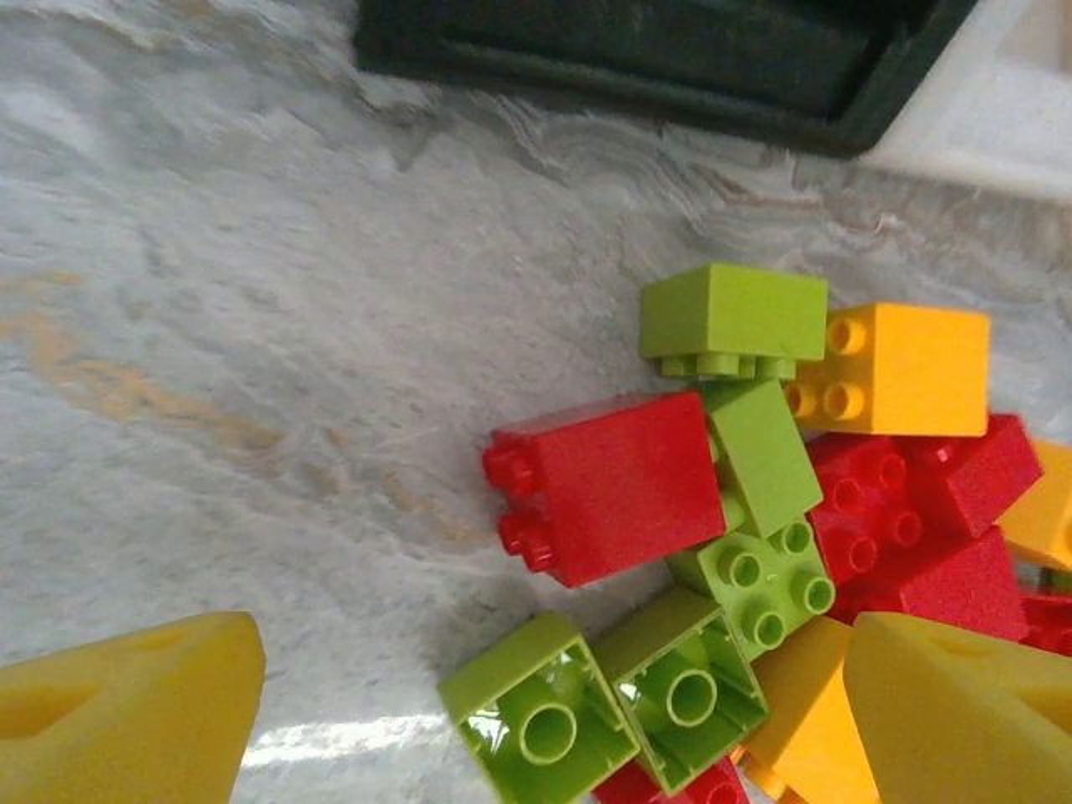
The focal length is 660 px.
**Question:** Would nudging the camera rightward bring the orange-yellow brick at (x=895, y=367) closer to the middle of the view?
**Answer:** yes

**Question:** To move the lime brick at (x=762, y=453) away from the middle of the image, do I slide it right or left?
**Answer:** right

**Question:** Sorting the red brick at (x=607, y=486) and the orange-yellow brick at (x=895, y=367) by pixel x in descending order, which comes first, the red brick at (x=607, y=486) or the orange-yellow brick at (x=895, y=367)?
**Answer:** the orange-yellow brick

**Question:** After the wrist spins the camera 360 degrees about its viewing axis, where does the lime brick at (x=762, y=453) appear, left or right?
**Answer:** right

